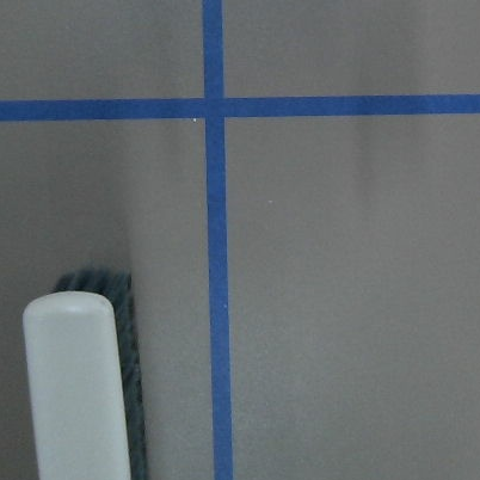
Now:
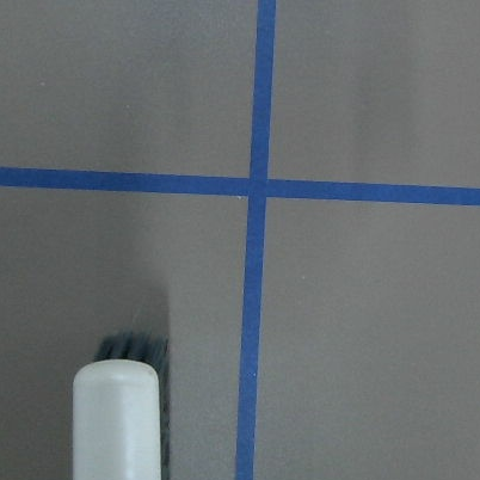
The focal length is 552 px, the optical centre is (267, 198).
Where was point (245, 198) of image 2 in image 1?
[201, 120]
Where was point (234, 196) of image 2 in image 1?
[189, 118]
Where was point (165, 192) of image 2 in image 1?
[115, 119]
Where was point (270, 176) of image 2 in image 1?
[227, 94]
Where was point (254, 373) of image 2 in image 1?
[225, 304]
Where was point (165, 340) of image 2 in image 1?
[127, 275]
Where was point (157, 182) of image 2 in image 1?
[105, 108]
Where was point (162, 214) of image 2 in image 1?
[115, 142]
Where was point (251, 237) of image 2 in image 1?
[211, 161]
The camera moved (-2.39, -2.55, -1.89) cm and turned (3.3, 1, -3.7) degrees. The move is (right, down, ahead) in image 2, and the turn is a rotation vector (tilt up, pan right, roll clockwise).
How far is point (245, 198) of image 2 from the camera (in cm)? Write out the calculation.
In image 1: (201, 120)
Lens distortion: small
Without the rotation = (201, 120) rotated by (-3.3, -1, 3.7) degrees = (196, 148)
Shift in y = 148 - 198 = -50 px
Pixels from centre = 148 - 198 = -50 px
Depth = (focal length · move down - pixels from centre · move ahead) / shift = (552 · (-2.55) - (-50) · (-1.89)) / (-50) = (-1407.6 - 94.5) / (-50) = -1502.1 / (-50) = 30.0 cm
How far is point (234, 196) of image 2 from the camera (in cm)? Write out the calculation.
In image 1: (189, 118)
Lens distortion: small
Without the rotation = (189, 118) rotated by (-3.3, -1, 3.7) degrees = (184, 145)
Shift in y = 145 - 196 = -51 px
Pixels from centre = 145 - 198 = -53 px
Depth = (focal length · move down - pixels from centre · move ahead) / shift = (552 · (-2.55) - (-53) · (-1.89)) / (-51) = (-1407.6 - 100.17) / (-51) = -1507.77 / (-51) = 29.6 cm
